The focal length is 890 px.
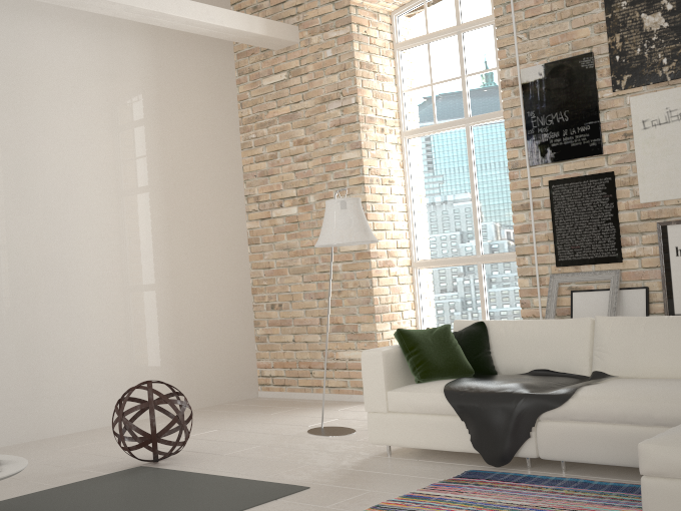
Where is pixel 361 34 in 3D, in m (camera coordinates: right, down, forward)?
(0.19, -2.09, 8.49)

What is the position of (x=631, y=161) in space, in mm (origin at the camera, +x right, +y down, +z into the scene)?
(2114, -689, 6831)

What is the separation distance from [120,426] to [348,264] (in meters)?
3.30

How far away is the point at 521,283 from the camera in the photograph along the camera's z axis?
24.3 feet

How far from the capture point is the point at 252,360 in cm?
920

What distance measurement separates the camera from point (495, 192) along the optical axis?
8.30 meters

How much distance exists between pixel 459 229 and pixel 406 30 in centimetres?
204

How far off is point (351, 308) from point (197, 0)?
3499 millimetres

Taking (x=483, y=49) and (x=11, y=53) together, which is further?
(x=483, y=49)

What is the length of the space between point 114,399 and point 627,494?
473 cm

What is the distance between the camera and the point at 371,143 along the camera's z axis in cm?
845

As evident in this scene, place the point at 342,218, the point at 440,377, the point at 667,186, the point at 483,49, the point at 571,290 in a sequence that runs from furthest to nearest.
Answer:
the point at 483,49 > the point at 571,290 > the point at 667,186 > the point at 342,218 > the point at 440,377

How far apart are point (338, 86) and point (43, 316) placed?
3.46 meters

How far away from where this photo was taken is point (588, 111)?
22.9 ft

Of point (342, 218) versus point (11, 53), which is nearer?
point (342, 218)

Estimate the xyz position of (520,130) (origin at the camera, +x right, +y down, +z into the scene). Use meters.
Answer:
(1.43, -1.00, 7.37)

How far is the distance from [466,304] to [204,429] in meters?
2.77

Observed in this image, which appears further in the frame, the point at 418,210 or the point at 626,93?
the point at 418,210

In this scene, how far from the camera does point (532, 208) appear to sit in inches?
288

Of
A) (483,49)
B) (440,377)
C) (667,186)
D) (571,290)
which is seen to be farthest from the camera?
(483,49)

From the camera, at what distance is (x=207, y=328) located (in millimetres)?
8732

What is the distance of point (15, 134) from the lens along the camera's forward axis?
7.19 m

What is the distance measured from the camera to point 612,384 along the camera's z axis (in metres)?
5.07
